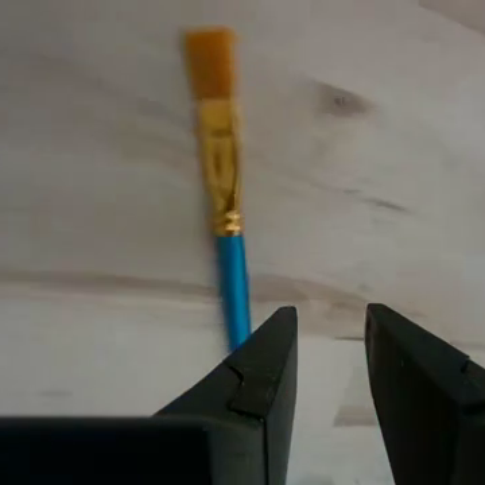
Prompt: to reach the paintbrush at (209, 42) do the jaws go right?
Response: nope

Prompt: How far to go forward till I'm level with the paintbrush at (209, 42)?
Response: 33 millimetres

